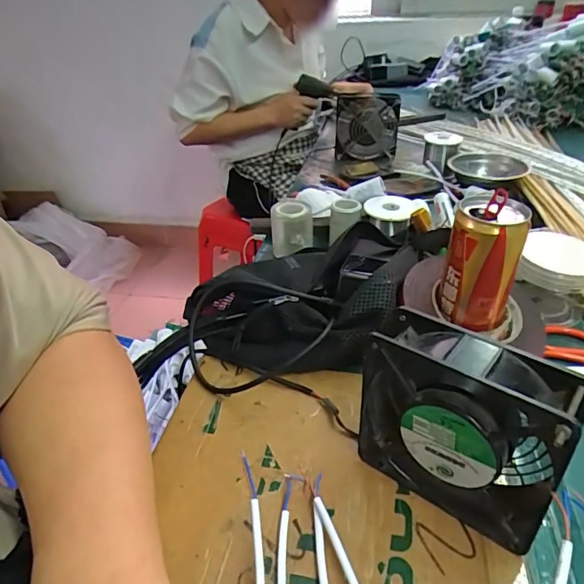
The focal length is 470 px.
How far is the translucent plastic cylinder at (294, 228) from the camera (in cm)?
59.1
